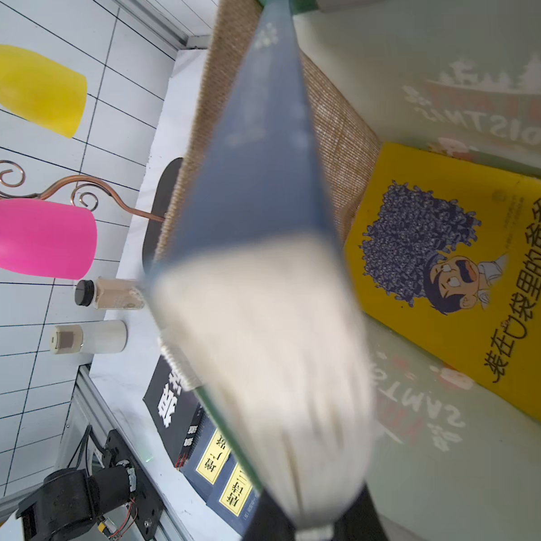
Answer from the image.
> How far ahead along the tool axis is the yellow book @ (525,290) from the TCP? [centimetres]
12.9
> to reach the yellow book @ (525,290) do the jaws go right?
Yes
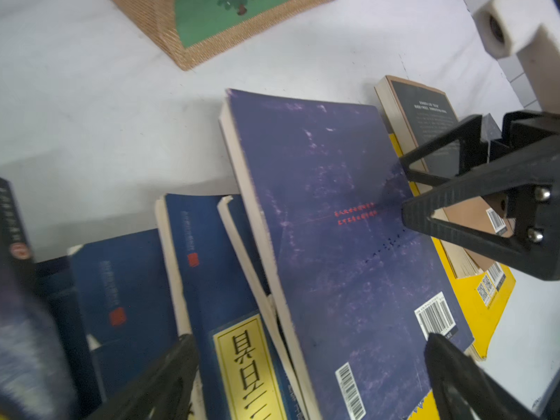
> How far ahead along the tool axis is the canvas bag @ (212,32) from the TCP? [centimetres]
18.9
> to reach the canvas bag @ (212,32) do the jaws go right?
No
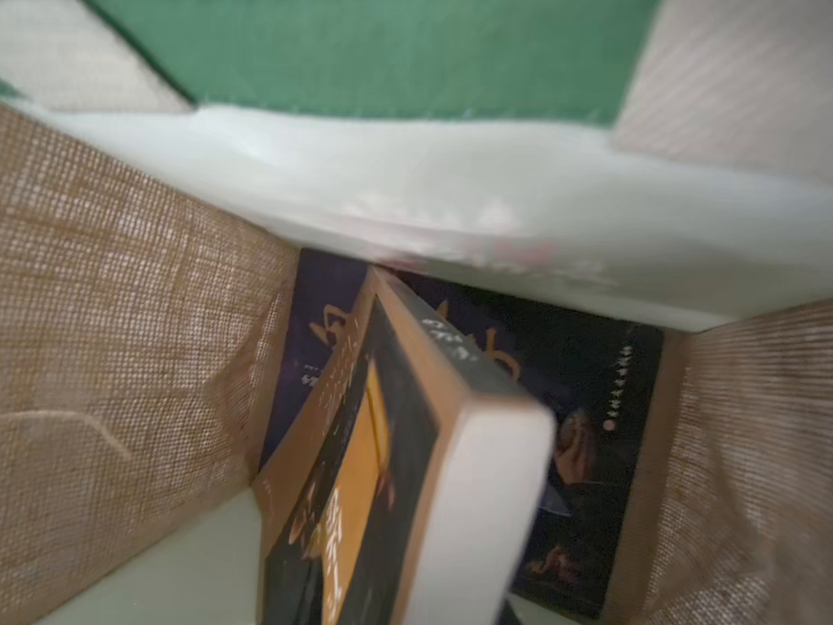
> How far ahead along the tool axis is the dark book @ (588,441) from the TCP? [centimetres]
12.7
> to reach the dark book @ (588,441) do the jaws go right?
Yes
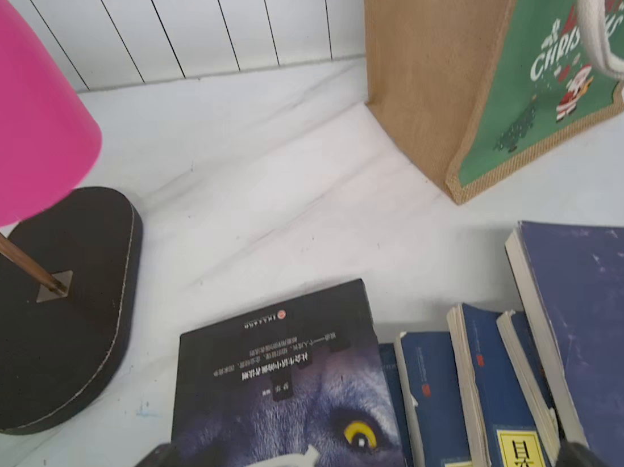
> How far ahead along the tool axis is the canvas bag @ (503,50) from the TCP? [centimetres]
23.1
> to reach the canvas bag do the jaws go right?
Yes
